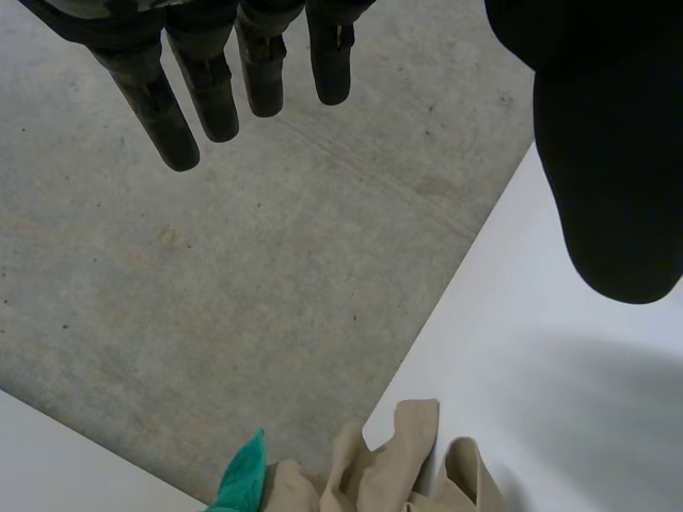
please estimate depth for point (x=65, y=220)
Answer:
Around 62.4 cm.
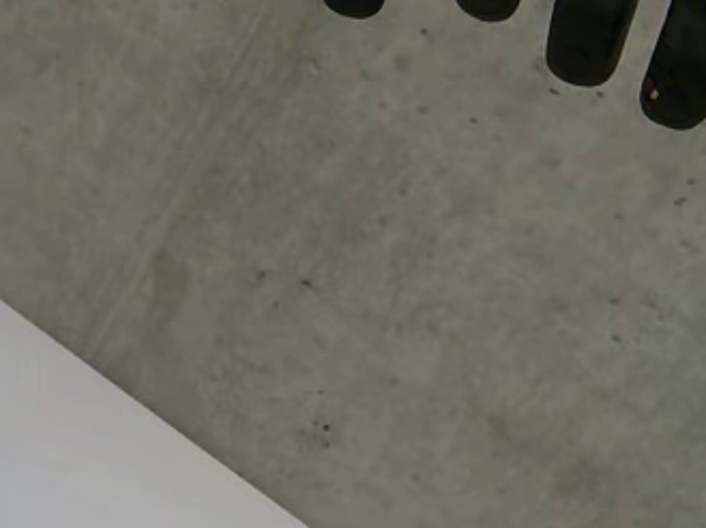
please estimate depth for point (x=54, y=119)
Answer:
Around 73.8 cm.
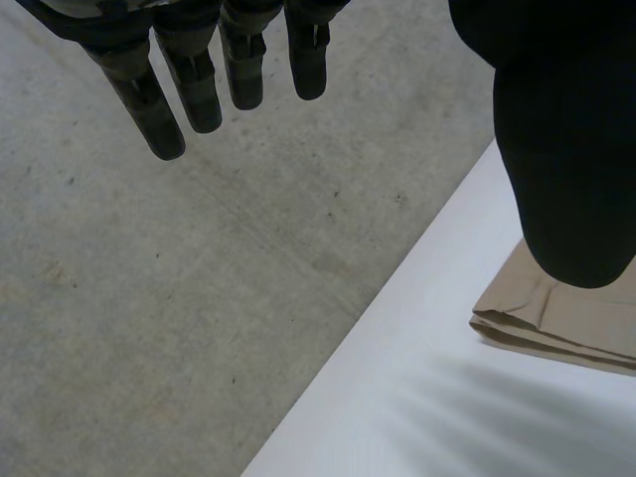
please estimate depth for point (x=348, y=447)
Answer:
Around 38.7 cm.
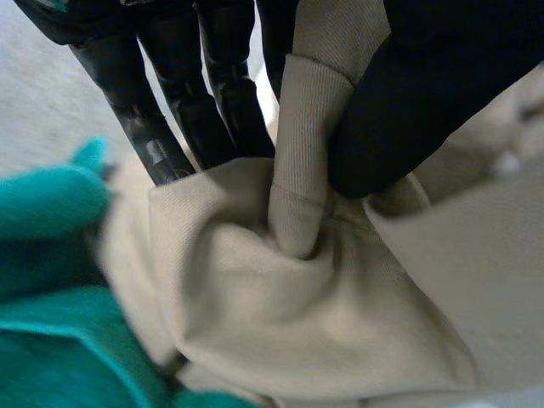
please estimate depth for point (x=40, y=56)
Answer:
Around 41.5 cm.
